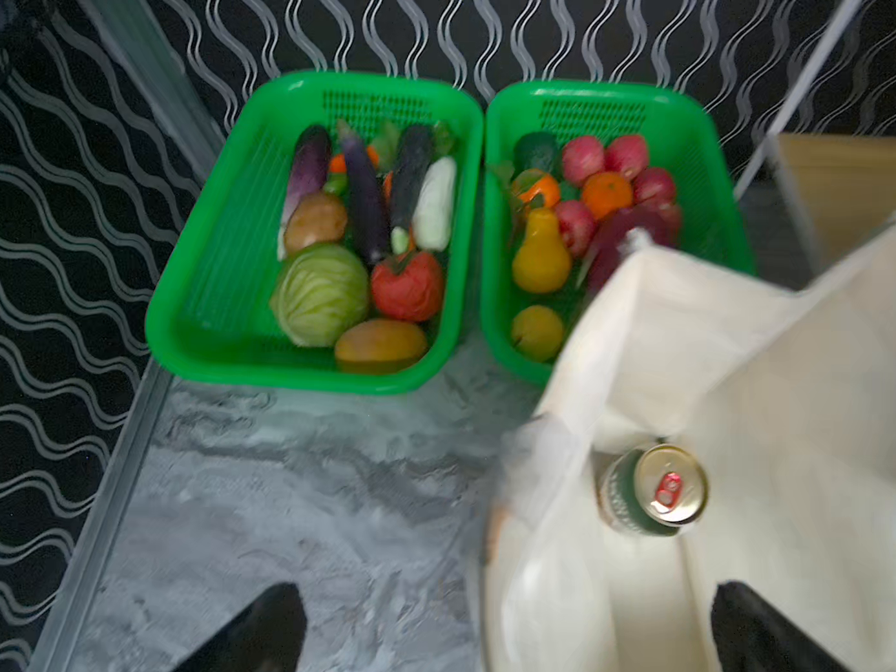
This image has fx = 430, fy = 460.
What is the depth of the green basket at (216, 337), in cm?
40.9
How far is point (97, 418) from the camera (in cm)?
43.5
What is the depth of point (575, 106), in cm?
53.5
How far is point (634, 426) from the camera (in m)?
0.35
